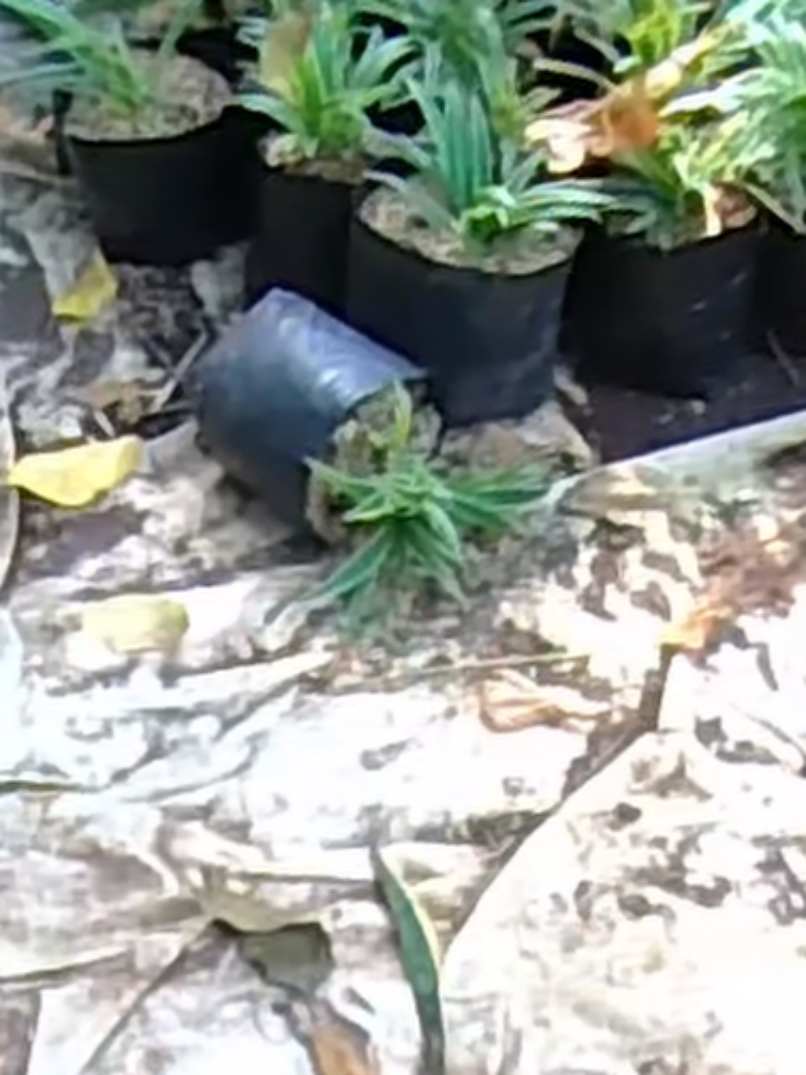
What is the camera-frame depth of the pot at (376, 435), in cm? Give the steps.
Opposite edges: (199, 362), (468, 569)
Physical size across the view ≈ 20.8 cm
Size in the image = √((468 − 199)² + (569 − 362)²) = 339 px
Focal length ≈ 1690 px
Depth = focal length × physical size ÷ size in the image = 1690 × 20.8 ÷ 339 = 103.7 cm
